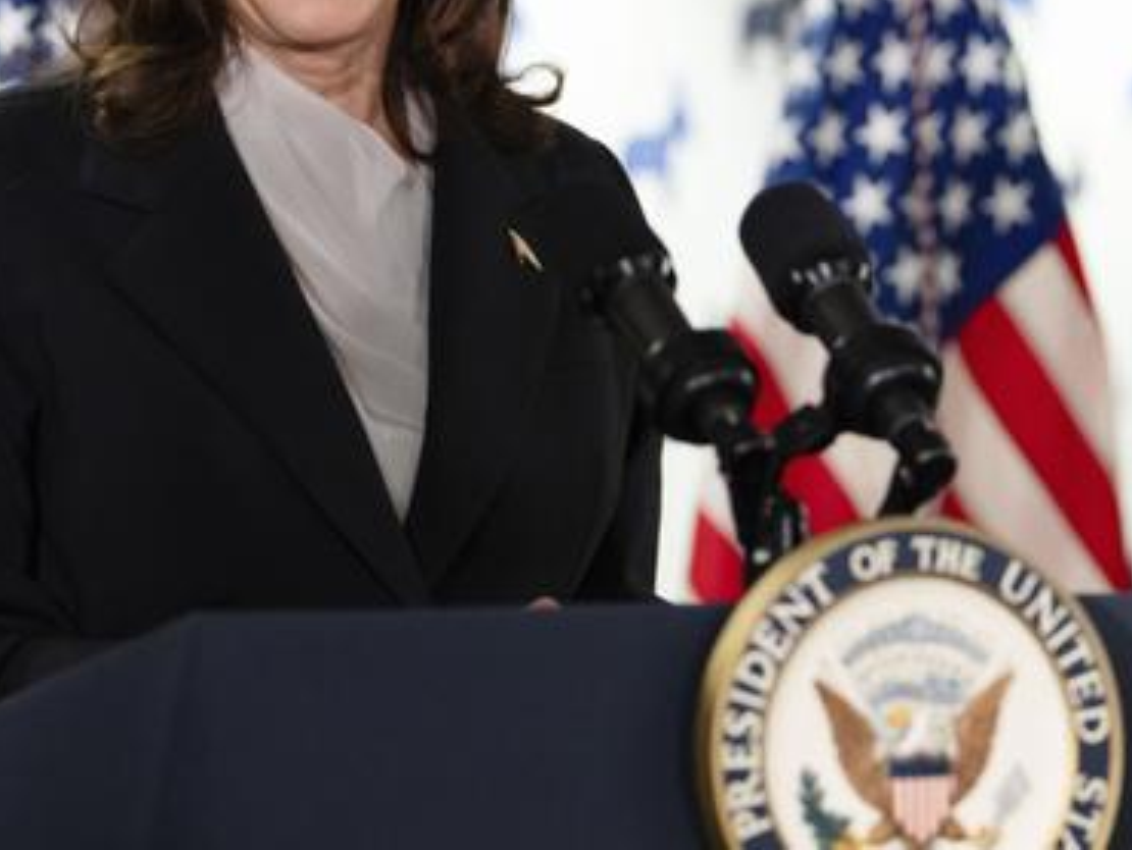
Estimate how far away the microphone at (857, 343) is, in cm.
146.0
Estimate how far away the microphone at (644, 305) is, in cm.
147.2
